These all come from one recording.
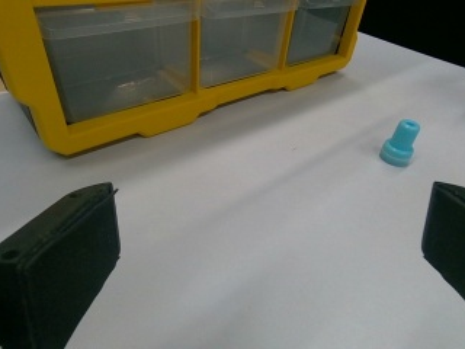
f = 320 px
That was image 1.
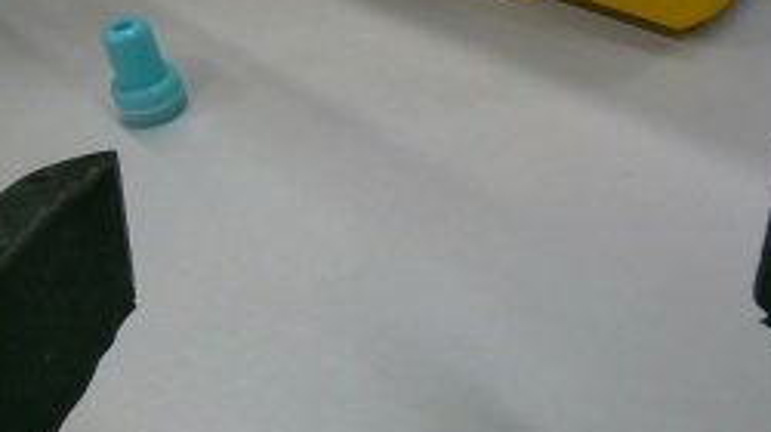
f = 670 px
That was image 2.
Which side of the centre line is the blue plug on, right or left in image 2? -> Left.
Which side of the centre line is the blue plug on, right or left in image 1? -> Right.
